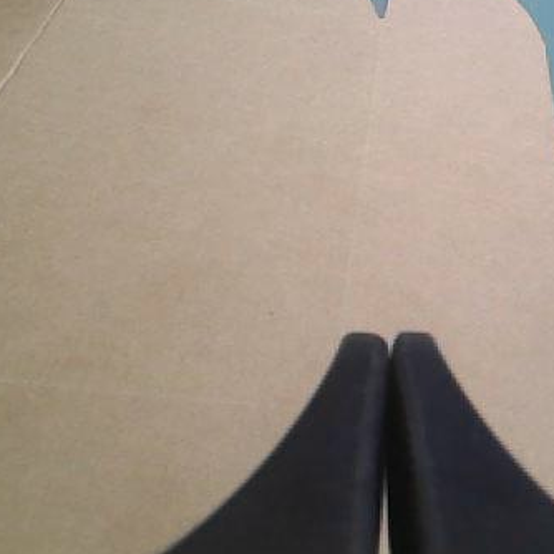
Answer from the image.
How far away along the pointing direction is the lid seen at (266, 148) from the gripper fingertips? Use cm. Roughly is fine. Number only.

27

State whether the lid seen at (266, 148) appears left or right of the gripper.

left

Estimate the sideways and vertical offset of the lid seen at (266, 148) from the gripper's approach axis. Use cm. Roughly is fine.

left 6; down 5

